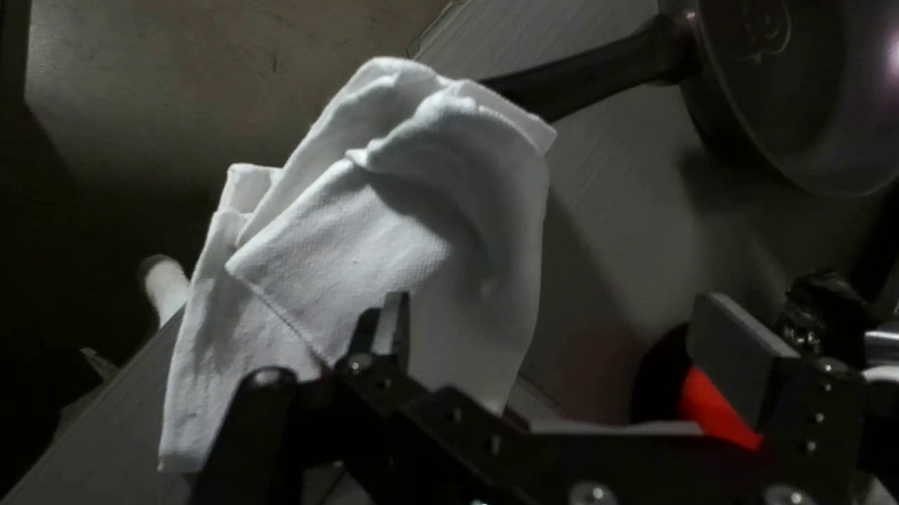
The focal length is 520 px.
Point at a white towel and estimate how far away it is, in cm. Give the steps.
Position in the image: (401, 205)
Edge pixels: (201, 256), (538, 291)
Size in the image = sqrt((538 - 201)**2 + (291 - 256)**2) = 339 px
Actual size ~ 15.0 cm
Depth = focal length * actual size / size in the image = 520 * 15.0 / 339 = 23.0 cm
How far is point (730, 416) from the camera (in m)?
0.283
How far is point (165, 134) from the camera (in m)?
1.017
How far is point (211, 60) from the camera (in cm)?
105.4
